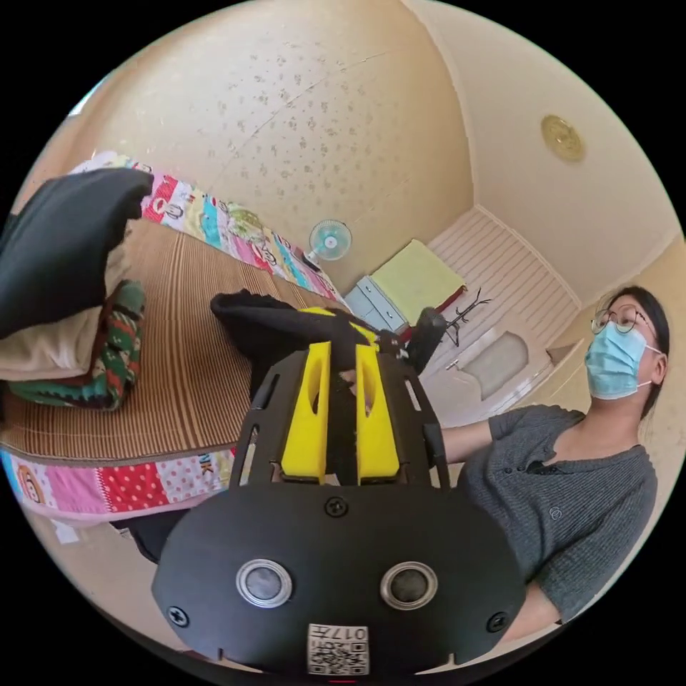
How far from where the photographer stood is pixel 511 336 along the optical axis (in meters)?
2.112

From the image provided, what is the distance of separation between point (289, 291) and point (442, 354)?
2.223 meters

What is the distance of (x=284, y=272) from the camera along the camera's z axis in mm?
1172

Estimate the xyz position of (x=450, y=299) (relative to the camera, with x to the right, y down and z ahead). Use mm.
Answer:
(1332, -653, 2314)

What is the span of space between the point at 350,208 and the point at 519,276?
8.040 feet

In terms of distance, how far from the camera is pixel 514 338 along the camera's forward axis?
6.876 feet

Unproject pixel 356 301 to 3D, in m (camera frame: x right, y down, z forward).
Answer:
(0.148, -0.654, 2.667)

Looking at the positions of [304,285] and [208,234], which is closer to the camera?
[208,234]

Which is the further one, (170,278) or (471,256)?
(471,256)

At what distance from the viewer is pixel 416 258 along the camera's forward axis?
8.064 ft

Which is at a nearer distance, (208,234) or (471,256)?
(208,234)

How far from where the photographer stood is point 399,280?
2.529 m

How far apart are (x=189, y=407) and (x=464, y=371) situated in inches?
110.68

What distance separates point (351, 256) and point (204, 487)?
8.080 ft

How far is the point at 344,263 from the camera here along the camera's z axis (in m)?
2.320

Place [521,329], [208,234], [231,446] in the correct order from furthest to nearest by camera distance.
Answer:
[521,329] > [208,234] > [231,446]

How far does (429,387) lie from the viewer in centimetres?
257.6

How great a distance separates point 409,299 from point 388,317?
36.9 cm

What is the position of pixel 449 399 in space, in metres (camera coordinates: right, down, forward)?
(1.403, 0.656, 2.463)

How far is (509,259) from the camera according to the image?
7.067 ft

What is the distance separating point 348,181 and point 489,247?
226.5 cm

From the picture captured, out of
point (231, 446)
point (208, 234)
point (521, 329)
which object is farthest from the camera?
point (521, 329)

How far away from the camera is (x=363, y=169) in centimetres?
136.7
